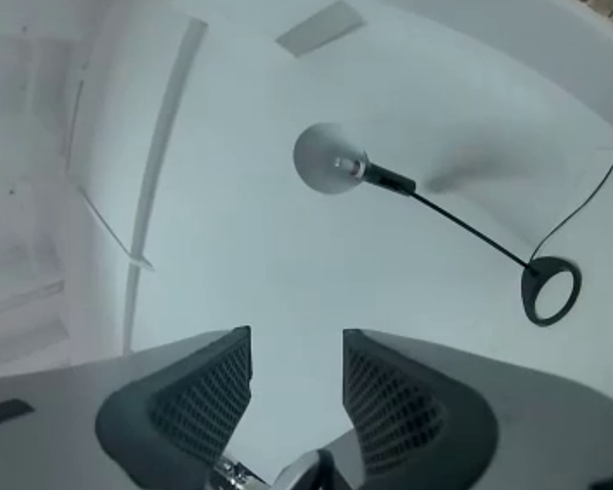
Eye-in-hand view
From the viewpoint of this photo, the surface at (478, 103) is 48.7 cm away.
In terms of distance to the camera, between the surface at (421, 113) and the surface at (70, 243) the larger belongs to the surface at (70, 243).
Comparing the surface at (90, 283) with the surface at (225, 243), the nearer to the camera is the surface at (225, 243).
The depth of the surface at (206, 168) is 89.4 cm.
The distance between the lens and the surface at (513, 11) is 28.5 cm.
